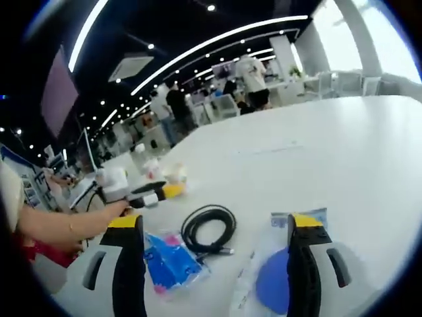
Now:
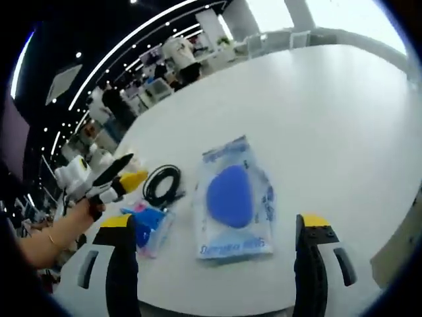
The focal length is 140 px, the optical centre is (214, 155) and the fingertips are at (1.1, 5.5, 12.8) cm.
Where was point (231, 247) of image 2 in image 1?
out of view
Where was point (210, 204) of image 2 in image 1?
[259, 282]
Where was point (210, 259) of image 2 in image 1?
out of view
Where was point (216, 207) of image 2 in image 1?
[266, 289]
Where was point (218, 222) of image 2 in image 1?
[260, 304]
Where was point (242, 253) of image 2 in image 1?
out of view
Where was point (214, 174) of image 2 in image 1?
[278, 246]
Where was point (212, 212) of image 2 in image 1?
[258, 292]
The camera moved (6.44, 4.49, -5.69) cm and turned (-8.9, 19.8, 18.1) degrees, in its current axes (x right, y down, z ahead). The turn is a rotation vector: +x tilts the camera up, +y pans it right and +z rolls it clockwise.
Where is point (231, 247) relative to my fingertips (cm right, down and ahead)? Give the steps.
Same point in image 1: out of view, so can't triangulate
Estimated depth: about 15.5 cm
Right of the camera: about 2.3 cm
Down from the camera: about 12.1 cm
Offset = (right, down, depth) - fingertips = (2.3, 12.1, 15.5) - (1.1, 5.5, 12.8) = (1.2, 6.6, 2.7) cm
Between the fingers? no
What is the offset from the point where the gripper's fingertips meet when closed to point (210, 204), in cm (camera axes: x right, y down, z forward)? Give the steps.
Same point in image 1: (259, 282)
Lens distortion: too large to triangulate
Estimated depth: about 21.7 cm
Right of the camera: about -0.6 cm
Down from the camera: about 7.9 cm
Offset = (right, down, depth) - fingertips = (-0.6, 7.9, 21.7) - (1.1, 5.5, 12.8) = (-1.7, 2.4, 8.9) cm
Between the fingers? no
